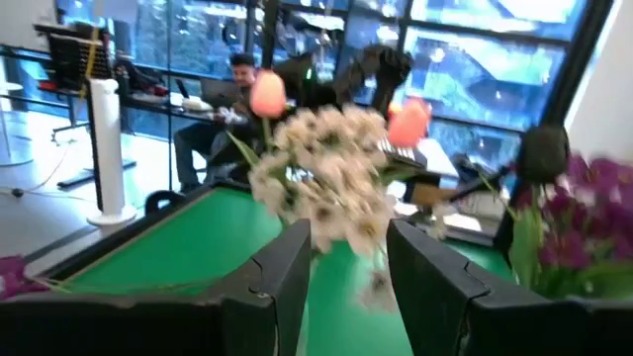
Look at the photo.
In terms of distance to the camera, which is greater: the laptop near [221, 92] or the pink flower near [267, 92]? -> The laptop
Could you tell me the width of the pink flower near [267, 92]? A rough figure will do. -> 4 centimeters
Measure the pink flower near [267, 92] to the laptop near [221, 92], straight line. A rough figure will do. -> 230 centimeters
